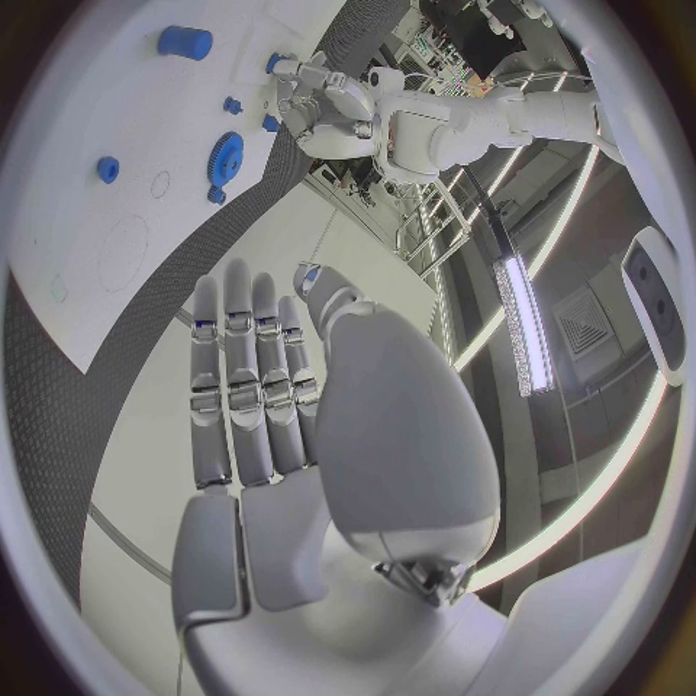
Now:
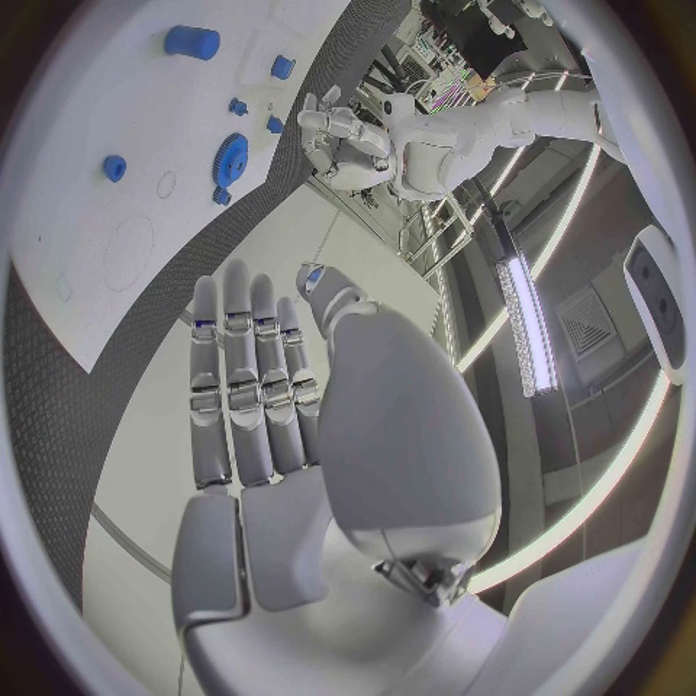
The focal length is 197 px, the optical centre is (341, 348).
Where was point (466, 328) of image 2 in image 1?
[463, 327]
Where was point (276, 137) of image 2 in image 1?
[271, 135]
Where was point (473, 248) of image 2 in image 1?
[470, 247]
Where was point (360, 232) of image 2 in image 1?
[357, 231]
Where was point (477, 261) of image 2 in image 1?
[474, 261]
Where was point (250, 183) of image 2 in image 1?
[245, 181]
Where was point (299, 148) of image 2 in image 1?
[296, 146]
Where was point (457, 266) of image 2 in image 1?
[454, 265]
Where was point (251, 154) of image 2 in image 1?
[246, 152]
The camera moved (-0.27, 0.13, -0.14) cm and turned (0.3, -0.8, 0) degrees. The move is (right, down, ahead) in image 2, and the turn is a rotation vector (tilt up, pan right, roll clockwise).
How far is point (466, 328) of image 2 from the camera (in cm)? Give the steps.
Match in image 1: (463, 327)
Lens distortion: too large to triangulate
Depth ≈ 240.5 cm
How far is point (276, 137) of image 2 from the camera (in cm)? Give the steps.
Match in image 1: (271, 135)
Lens distortion: too large to triangulate
Depth ≈ 26.8 cm
